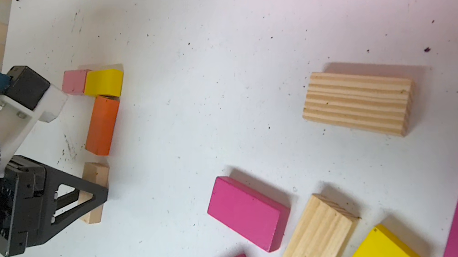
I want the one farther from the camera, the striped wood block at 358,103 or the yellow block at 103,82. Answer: The yellow block
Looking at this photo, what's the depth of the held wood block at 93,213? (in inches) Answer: ~13.1 in
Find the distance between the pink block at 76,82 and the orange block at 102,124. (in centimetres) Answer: ~8.8 cm
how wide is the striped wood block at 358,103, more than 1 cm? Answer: Yes
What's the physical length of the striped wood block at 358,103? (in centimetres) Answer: ~6.0 cm
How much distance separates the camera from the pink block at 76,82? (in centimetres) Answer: ~38.7 cm
